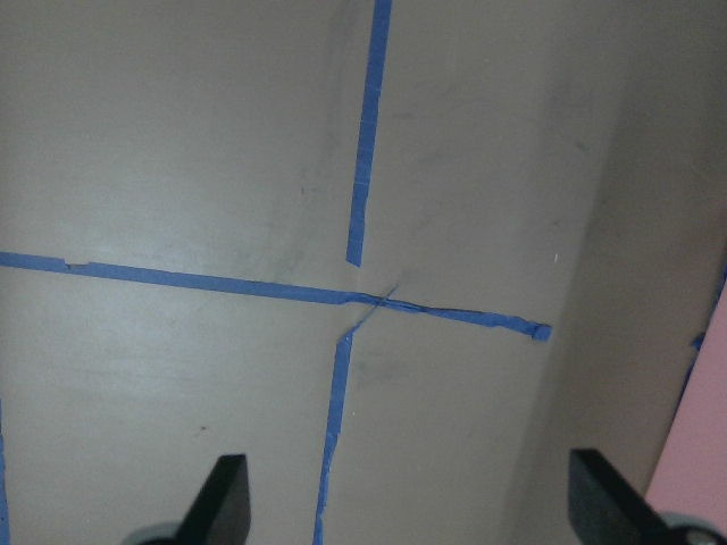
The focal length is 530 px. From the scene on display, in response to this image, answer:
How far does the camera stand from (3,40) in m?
0.311

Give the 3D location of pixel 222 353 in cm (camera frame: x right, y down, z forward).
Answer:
(-9.7, 5.4, 35.9)

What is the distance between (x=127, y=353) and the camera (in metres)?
0.360

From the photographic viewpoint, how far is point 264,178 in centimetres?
32.7

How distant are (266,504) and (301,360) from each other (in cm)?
11.9

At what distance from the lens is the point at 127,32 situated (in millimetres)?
308

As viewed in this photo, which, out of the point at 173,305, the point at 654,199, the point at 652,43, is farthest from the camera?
the point at 173,305

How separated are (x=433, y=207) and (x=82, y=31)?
23.3 cm

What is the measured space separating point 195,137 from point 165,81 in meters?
0.037

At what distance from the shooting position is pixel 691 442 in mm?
337

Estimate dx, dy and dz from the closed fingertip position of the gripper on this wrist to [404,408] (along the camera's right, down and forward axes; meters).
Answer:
(0.015, 0.035, 0.205)

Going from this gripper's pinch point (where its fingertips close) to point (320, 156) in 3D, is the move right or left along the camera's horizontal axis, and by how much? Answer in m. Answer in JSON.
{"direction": "left", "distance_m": 0.039}

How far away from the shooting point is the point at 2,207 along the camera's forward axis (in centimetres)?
33.7

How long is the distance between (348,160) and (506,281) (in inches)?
4.98

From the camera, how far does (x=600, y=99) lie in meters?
0.310

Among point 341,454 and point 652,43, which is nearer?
point 652,43

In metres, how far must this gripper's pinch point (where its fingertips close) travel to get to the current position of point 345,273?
0.192

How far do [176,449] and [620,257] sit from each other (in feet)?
1.084

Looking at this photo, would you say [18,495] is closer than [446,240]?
No

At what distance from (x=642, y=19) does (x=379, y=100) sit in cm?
15.5

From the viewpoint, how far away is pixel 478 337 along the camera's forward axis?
351mm

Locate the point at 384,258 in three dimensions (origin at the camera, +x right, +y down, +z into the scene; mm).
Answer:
(12, -10, 339)

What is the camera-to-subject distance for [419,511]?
387 millimetres

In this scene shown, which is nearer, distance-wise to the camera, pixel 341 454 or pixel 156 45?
pixel 156 45

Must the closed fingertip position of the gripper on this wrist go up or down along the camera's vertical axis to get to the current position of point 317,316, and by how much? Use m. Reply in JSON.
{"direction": "up", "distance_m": 0.030}

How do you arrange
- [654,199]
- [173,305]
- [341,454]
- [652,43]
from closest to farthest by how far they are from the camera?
1. [652,43]
2. [654,199]
3. [173,305]
4. [341,454]

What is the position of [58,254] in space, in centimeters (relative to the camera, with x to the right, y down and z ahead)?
(-20.0, -1.3, 34.4)
